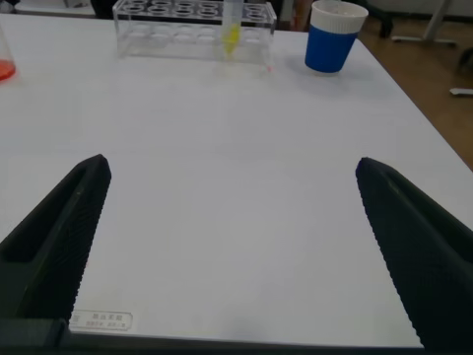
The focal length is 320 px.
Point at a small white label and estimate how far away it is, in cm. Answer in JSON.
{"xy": [88, 319], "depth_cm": 20.8}
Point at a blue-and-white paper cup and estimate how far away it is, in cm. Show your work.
Location: (337, 16)
Edges: (309, 33), (354, 39)
Apparent size = sqrt((354 - 309)^2 + (39 - 33)^2) = 45 px
Actual size ≈ 6.3 cm
Distance from the camera = focal length * actual size / apparent size = 320 * 6.3 / 45 = 44.8 cm
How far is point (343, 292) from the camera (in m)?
0.23
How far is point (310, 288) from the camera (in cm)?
23.3
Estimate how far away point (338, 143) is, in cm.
36.7
